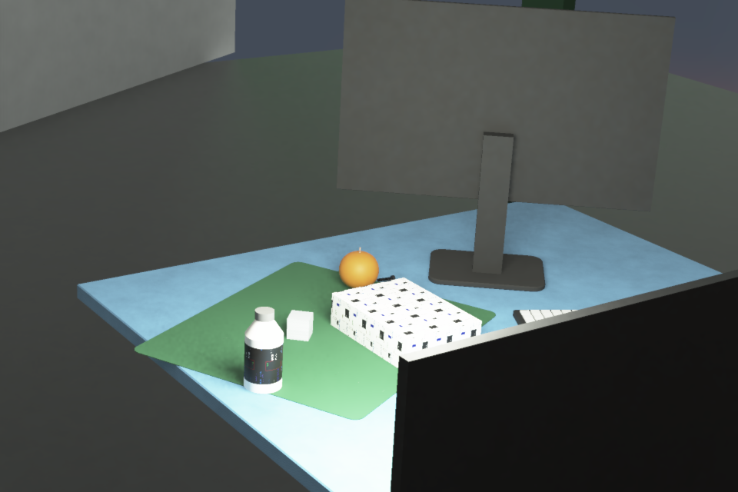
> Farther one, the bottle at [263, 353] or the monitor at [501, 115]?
the monitor
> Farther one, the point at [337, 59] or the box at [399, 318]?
the point at [337, 59]
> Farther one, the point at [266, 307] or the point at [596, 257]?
the point at [596, 257]
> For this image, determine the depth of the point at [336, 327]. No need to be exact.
approximately 2.4 m
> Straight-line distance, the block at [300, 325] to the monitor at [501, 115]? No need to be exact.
approximately 0.6 m
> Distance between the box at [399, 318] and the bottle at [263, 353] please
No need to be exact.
approximately 0.3 m
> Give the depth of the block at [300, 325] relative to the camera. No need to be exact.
approximately 2.3 m
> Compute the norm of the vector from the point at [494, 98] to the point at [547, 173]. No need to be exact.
approximately 0.2 m
